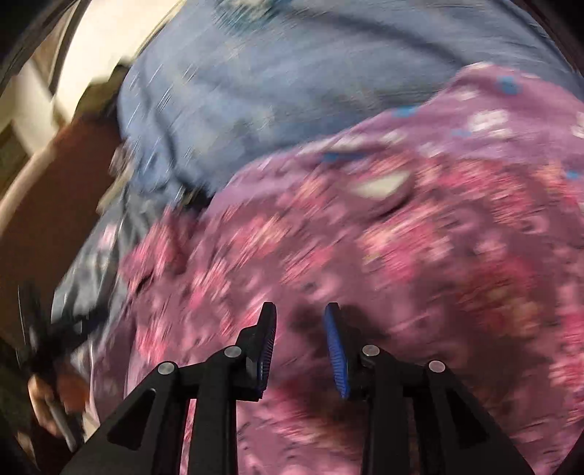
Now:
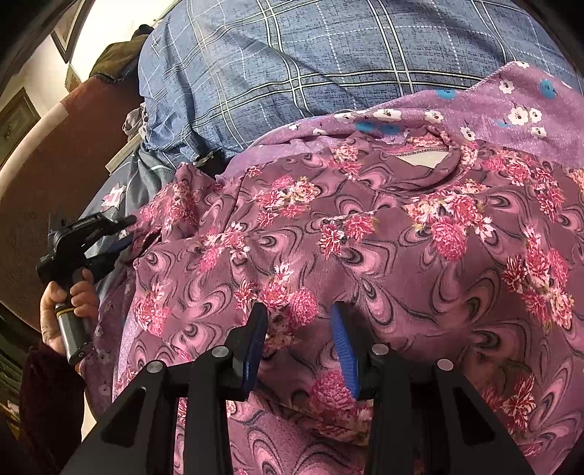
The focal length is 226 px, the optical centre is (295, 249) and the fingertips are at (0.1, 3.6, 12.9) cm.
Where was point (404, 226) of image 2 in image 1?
[360, 256]
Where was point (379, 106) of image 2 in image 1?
[342, 132]
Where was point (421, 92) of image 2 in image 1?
[381, 114]
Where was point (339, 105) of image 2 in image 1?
[309, 132]
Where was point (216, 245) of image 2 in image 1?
[203, 284]
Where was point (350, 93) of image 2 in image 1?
[318, 120]
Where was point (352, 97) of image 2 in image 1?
[320, 123]
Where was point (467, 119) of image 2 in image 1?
[428, 134]
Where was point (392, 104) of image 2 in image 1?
[355, 130]
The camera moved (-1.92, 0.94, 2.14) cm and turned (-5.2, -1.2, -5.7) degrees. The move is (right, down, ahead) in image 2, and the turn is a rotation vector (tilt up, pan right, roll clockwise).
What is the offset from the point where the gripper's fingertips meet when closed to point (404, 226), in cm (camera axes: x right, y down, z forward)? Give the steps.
Match in image 1: (360, 256)
Lens distortion: too large to triangulate
Depth by eye ≈ 12.5 cm
Right of the camera ≈ 6.6 cm
Down from the camera ≈ -1.4 cm
From the fingertips = (right, down, depth) - fingertips = (6.6, -1.4, 12.5) - (0.1, 3.6, 12.9) = (6.5, -5.0, -0.4) cm
If I closed now, would that point be between the fingertips? no
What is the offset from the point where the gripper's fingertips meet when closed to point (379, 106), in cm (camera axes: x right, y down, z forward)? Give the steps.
Match in image 1: (342, 132)
Lens distortion: too large to triangulate
Depth by eye ≈ 20.9 cm
Right of the camera ≈ 9.6 cm
Down from the camera ≈ -16.5 cm
From the fingertips = (right, down, depth) - fingertips = (9.6, -16.5, 20.9) - (0.1, 3.6, 12.9) = (9.5, -20.1, 8.0) cm
If I closed now, would that point be between the fingertips? no
